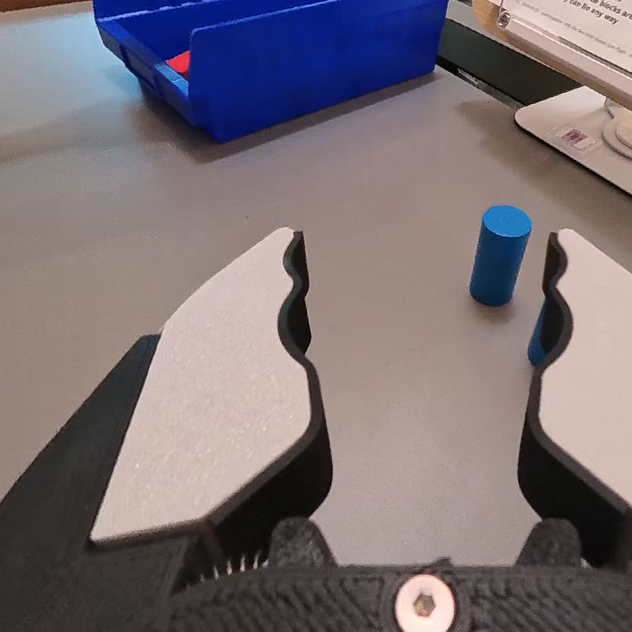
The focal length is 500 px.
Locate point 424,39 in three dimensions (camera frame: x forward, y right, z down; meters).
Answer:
(0.484, 0.118, -0.295)

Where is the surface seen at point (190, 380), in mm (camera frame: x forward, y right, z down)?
(89, -18, 9)

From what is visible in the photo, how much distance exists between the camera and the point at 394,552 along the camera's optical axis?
9.08 inches

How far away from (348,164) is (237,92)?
108 mm

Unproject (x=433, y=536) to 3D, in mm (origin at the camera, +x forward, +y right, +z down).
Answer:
(232, 57, 98)

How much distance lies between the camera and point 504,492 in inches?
9.35

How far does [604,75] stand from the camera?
0.290 meters

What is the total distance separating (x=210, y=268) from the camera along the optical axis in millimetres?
356

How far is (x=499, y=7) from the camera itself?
1.225 feet

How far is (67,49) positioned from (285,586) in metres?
0.685

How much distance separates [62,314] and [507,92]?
1.490 feet

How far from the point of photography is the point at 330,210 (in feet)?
1.262

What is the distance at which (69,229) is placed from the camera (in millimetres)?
393

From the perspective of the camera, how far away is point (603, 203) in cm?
36.1

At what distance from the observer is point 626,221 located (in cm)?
34.6
